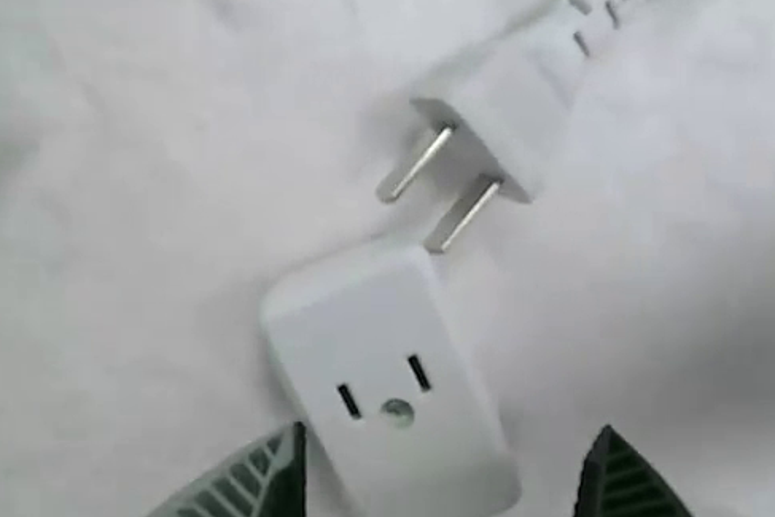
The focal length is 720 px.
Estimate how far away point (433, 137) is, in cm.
11.2
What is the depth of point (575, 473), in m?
0.13
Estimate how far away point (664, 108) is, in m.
0.11
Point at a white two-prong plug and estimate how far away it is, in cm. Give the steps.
Position in the image: (495, 107)
Opposite edges: (483, 43), (554, 158)
Apparent span = √((554 − 483)² + (158 − 43)²) = 135 px
Actual span ≈ 2.0 cm
Depth = focal length × actual span ÷ apparent span = 720 × 2.0 ÷ 135 = 10.7 cm
